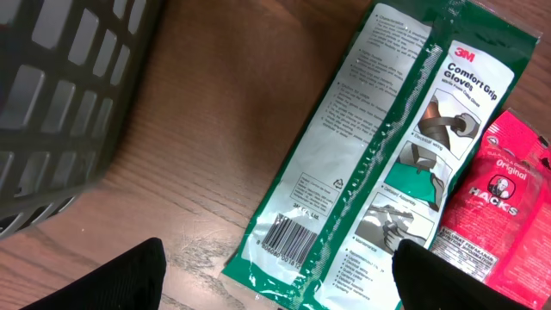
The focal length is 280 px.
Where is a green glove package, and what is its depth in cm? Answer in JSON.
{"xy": [436, 57], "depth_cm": 22.6}
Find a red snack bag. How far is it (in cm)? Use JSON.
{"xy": [492, 241], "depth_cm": 20.9}
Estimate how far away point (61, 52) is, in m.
0.127
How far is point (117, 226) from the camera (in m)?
0.233
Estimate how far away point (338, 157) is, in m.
0.228
